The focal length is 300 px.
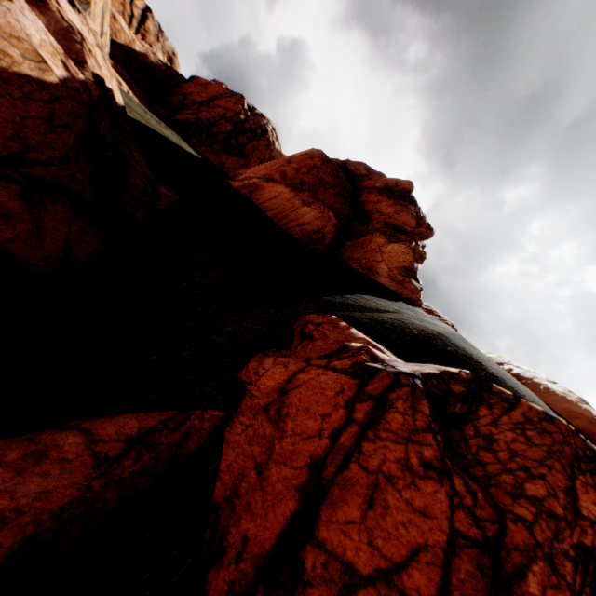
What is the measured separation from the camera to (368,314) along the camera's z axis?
27.1 ft

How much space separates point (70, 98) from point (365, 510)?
9.59 m

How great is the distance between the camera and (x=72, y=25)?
8.31m

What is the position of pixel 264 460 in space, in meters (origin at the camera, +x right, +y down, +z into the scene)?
(-0.45, 2.15, 3.94)

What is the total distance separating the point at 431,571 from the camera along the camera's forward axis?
263 centimetres

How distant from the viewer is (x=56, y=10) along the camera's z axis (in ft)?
26.0

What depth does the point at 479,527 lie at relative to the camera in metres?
2.84

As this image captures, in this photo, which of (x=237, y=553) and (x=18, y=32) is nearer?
(x=237, y=553)

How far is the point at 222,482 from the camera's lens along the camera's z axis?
3.92 meters

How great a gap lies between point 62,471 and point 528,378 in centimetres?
1010

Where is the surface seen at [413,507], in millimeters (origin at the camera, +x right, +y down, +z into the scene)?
(1149, 2098, 2977)

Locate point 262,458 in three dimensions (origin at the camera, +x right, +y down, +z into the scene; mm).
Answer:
(-478, 2140, 3971)

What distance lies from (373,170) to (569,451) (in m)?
19.5

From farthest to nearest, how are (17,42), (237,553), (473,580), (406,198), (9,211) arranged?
1. (406,198)
2. (17,42)
3. (9,211)
4. (237,553)
5. (473,580)

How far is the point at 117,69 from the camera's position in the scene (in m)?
23.3

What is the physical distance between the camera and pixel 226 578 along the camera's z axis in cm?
312

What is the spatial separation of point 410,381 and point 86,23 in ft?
59.2

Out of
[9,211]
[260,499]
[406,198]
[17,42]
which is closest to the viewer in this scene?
[260,499]

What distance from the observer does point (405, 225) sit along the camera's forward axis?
16.8m

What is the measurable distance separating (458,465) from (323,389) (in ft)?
6.09

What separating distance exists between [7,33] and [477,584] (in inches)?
426

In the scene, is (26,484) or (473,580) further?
(26,484)

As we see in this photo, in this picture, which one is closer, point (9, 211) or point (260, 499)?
point (260, 499)
